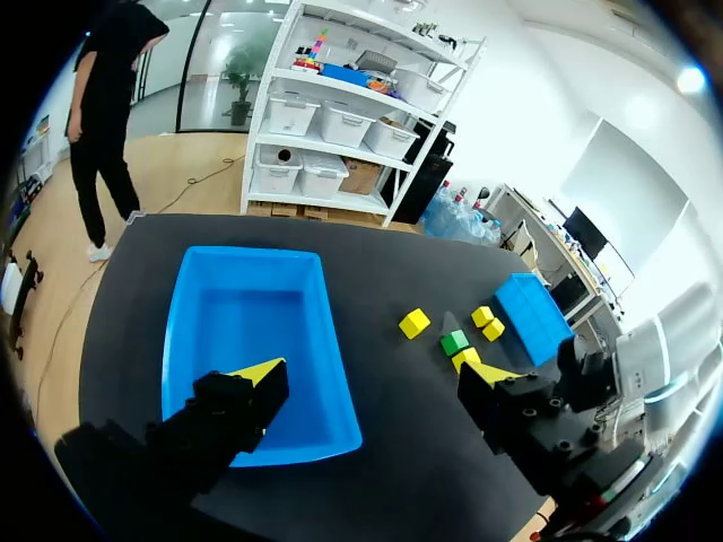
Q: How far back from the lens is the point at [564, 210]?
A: 246.0 centimeters
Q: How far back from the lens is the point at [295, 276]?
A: 30.0 centimeters
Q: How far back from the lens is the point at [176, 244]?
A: 28.0 centimeters
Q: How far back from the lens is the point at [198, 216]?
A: 33.1 centimeters
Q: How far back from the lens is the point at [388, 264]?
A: 44.8 centimeters
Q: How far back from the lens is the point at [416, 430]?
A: 25.5 centimeters
